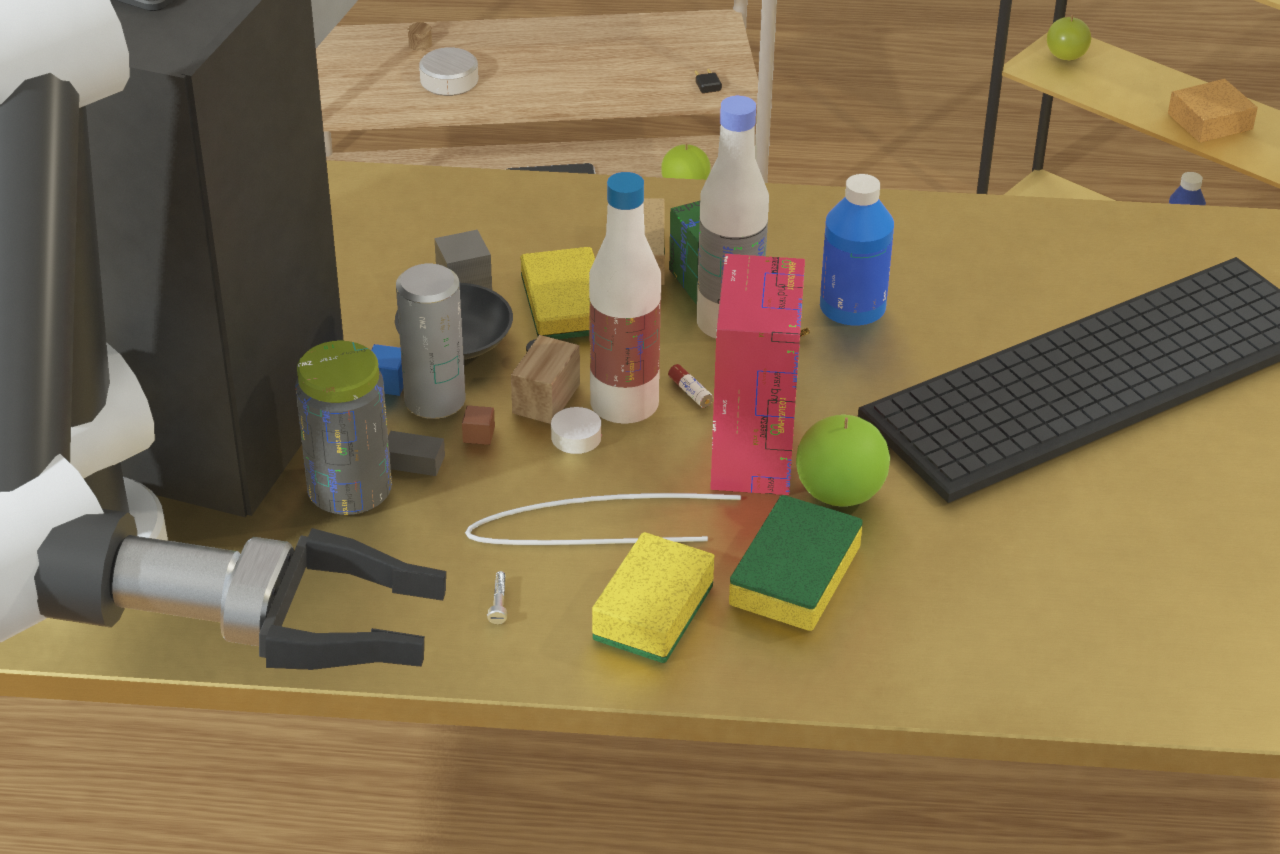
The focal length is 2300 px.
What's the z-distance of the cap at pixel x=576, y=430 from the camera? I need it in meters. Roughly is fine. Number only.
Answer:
2.0
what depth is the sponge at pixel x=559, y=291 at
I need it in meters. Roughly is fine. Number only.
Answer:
2.1
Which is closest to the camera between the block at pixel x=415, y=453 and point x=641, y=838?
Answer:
block at pixel x=415, y=453
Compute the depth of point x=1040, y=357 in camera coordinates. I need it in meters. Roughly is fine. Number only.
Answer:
2.0
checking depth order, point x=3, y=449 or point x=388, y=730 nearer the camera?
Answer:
point x=3, y=449
